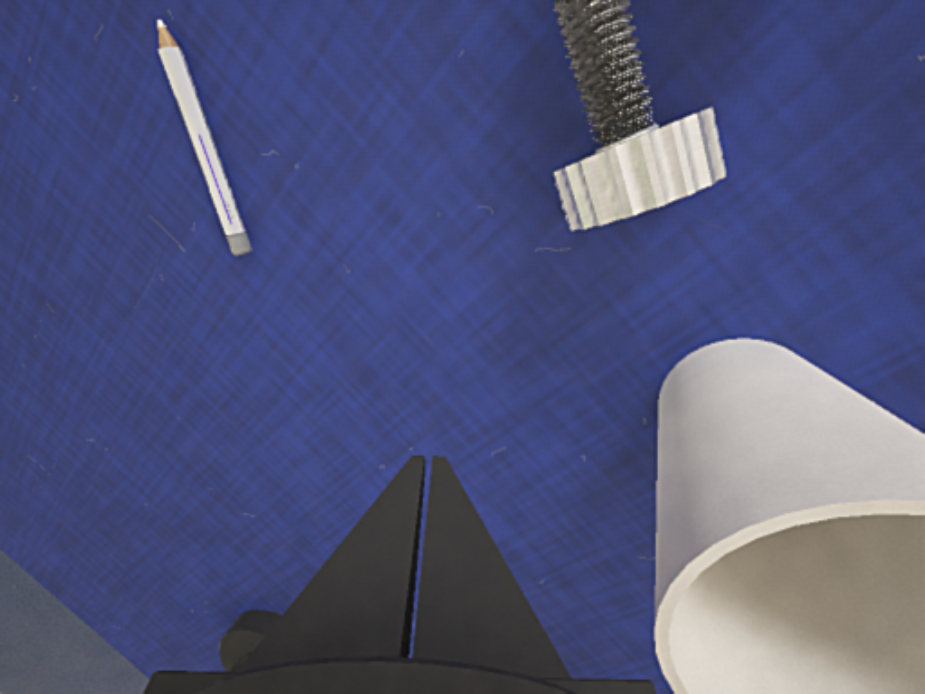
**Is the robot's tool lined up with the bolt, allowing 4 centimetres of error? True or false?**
false

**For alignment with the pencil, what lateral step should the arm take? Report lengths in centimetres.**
left by 10.7 centimetres

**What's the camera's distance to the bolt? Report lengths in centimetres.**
13.1 centimetres

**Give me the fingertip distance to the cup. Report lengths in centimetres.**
12.5 centimetres

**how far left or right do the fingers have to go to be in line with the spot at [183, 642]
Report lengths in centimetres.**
left by 24.1 centimetres

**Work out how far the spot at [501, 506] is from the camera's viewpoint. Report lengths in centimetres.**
23.8 centimetres

